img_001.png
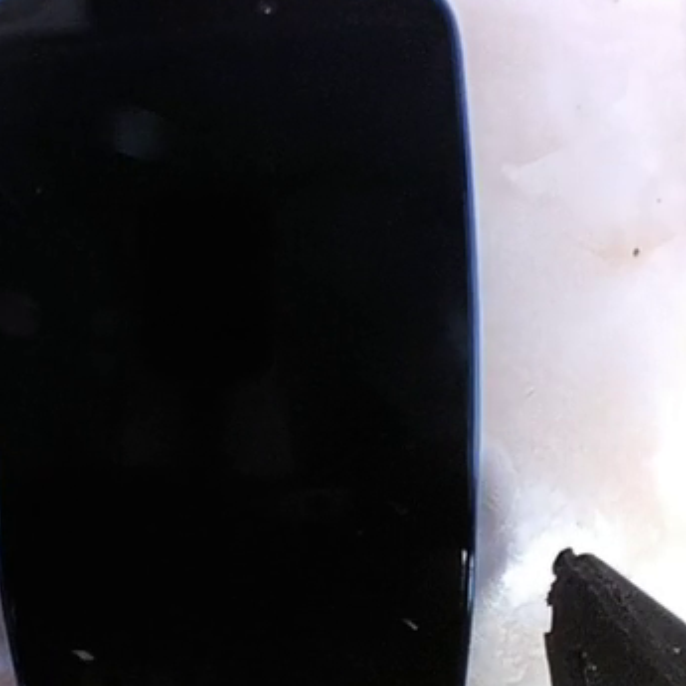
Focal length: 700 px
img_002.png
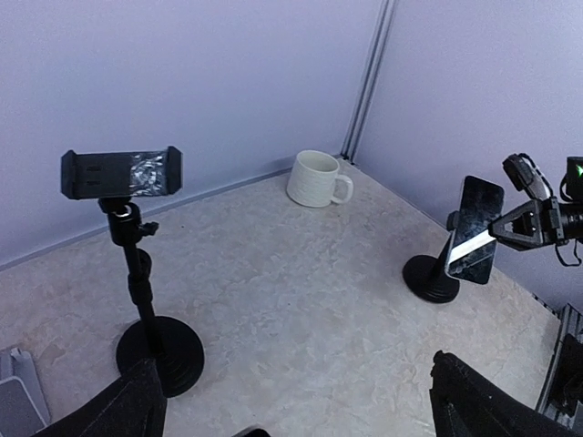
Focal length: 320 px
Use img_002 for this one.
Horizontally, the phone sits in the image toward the right.
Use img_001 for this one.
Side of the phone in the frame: left.
